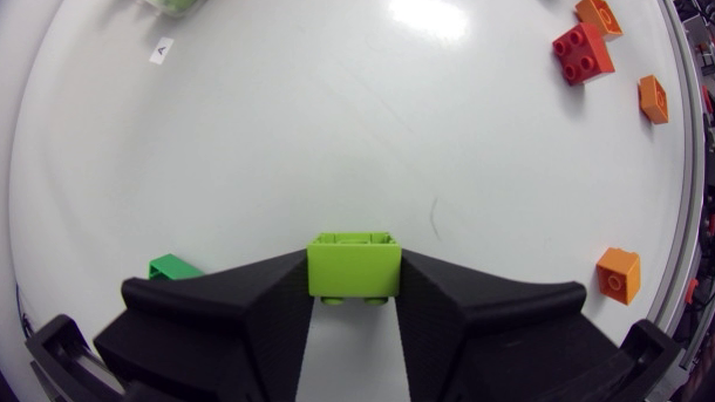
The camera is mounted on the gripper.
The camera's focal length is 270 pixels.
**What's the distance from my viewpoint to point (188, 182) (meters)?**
0.120 m

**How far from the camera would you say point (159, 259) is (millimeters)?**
107 mm

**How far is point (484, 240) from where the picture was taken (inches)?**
4.8 in

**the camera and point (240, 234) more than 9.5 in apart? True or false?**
false

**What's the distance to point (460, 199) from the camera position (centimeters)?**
12.1 cm

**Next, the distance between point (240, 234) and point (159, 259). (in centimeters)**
4.8 cm

